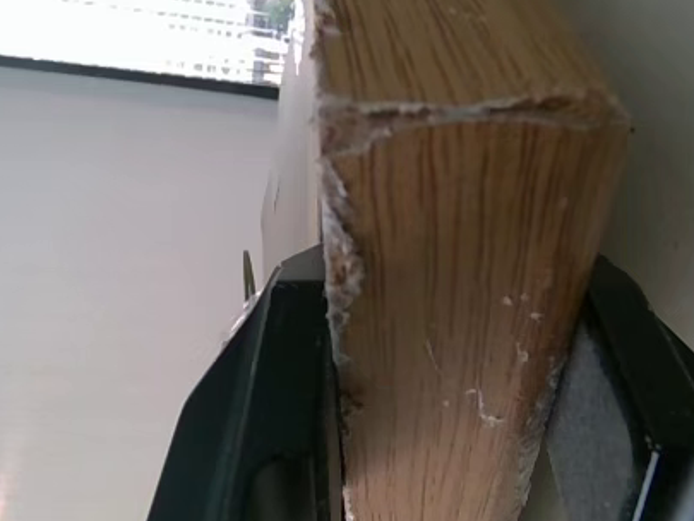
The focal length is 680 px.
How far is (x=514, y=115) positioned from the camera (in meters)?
0.061

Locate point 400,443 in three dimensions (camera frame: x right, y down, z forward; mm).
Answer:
(7, 24, 89)

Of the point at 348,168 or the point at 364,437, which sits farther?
the point at 364,437

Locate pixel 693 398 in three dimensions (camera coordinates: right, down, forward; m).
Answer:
(0.036, 0.014, 0.069)

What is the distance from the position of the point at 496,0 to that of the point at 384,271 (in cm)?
3.6

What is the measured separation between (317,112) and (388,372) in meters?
0.032

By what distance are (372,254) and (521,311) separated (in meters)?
0.018

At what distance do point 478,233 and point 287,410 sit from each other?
2.5 centimetres

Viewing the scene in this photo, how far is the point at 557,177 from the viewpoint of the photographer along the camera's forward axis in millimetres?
65

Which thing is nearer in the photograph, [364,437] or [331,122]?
[331,122]

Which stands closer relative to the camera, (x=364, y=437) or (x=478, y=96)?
(x=478, y=96)

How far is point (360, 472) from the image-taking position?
9.4cm

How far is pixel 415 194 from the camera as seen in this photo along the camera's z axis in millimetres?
65

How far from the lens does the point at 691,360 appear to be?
2.87 inches

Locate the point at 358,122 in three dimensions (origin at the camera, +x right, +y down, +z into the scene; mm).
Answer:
(1, -13, 61)

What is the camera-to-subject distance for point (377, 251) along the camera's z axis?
0.067 m

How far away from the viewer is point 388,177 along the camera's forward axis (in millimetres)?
64

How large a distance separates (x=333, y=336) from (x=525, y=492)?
50mm

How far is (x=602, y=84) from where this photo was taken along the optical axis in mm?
65

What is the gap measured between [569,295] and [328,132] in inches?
1.28

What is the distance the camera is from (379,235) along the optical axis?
0.067 metres
